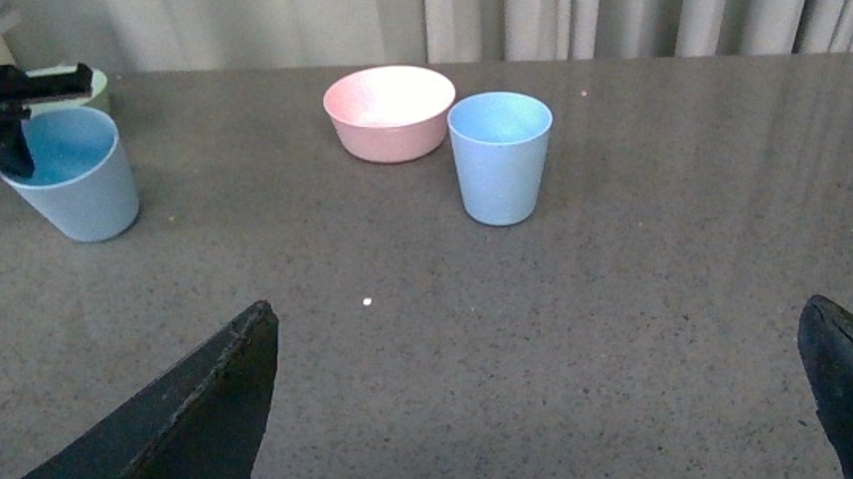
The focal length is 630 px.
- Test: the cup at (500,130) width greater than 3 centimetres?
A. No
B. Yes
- B
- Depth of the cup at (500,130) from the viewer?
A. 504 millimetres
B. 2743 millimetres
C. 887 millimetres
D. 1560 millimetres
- A
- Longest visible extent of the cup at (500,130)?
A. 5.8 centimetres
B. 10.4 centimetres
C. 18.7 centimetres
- B
